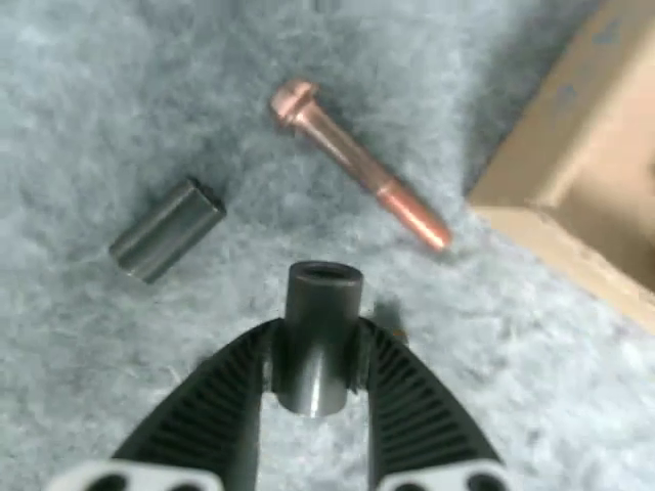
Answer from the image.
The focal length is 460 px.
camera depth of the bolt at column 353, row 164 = 149 mm
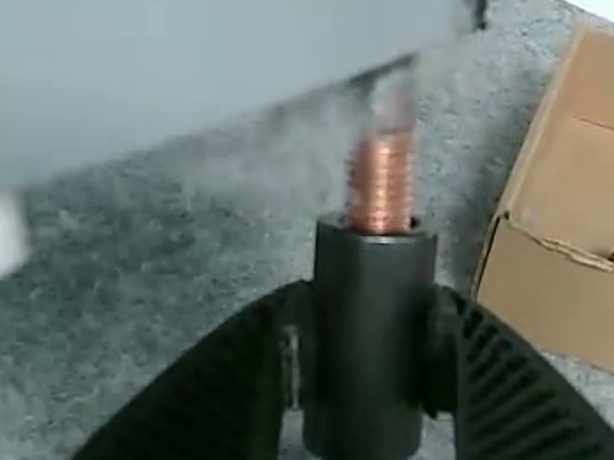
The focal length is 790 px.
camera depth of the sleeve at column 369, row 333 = 124 mm
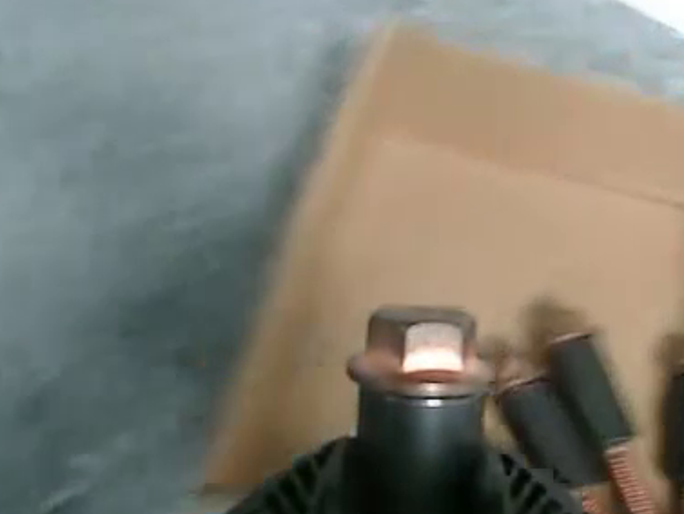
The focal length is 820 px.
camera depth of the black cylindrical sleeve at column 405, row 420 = 108 mm
